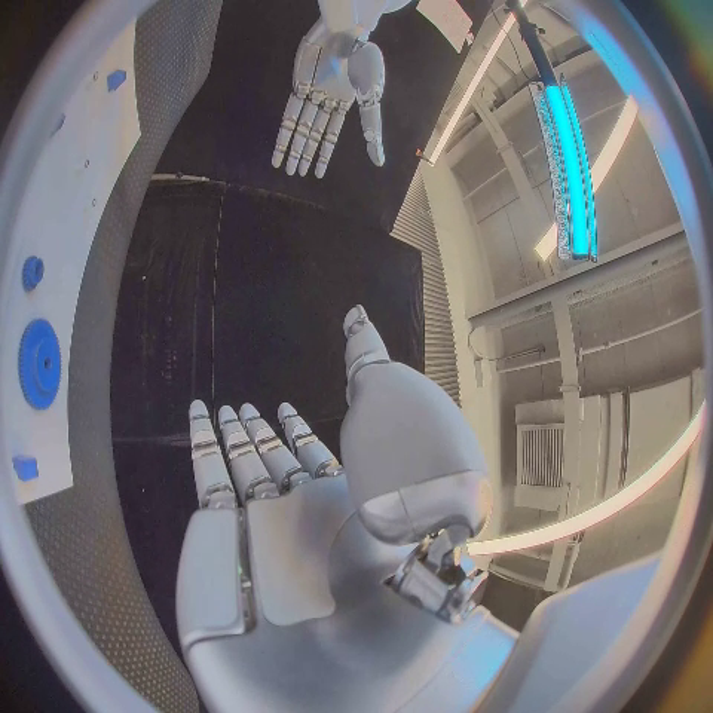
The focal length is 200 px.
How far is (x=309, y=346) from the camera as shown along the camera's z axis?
0.86 m

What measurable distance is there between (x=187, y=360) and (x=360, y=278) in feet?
2.75

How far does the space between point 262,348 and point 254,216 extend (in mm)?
458

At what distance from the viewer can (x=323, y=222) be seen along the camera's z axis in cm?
89.1

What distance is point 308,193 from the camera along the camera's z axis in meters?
0.81

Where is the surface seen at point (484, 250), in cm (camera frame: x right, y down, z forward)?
(183.3, -115.3, 220.6)

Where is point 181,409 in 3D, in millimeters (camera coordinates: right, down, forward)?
(-634, 160, 590)

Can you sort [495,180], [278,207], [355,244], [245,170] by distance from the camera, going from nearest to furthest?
[245,170], [278,207], [355,244], [495,180]

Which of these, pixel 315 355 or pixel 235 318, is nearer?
pixel 235 318

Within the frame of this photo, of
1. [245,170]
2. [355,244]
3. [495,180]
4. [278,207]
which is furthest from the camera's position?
[495,180]

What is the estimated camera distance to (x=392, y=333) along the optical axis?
1095mm

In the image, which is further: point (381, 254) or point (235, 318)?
point (381, 254)

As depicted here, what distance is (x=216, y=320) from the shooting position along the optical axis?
2.204ft

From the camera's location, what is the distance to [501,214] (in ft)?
6.37

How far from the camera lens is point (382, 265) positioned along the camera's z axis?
3.534 ft

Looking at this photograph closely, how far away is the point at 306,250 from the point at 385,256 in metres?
0.47

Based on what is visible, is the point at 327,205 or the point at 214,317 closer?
the point at 214,317

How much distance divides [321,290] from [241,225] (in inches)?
16.73

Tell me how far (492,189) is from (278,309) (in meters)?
2.96

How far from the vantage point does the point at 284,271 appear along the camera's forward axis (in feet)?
2.63

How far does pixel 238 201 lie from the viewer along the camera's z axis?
0.67 metres

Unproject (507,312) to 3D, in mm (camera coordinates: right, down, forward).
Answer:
(1583, -352, 1628)

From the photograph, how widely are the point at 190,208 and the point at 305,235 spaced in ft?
1.68
